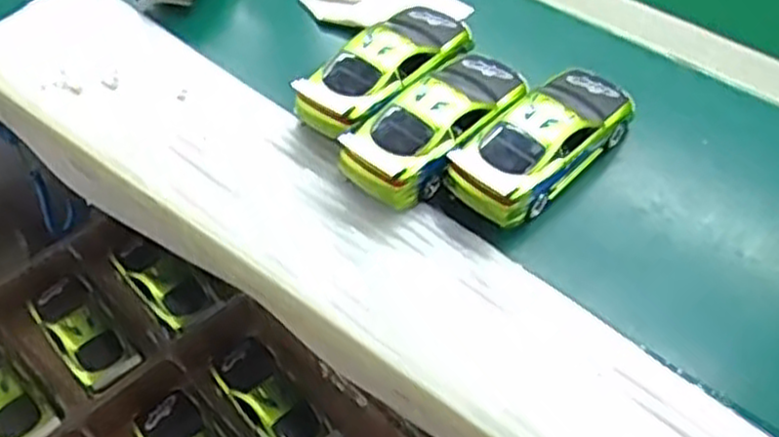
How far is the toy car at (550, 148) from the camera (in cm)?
45.3
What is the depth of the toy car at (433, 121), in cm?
46.0
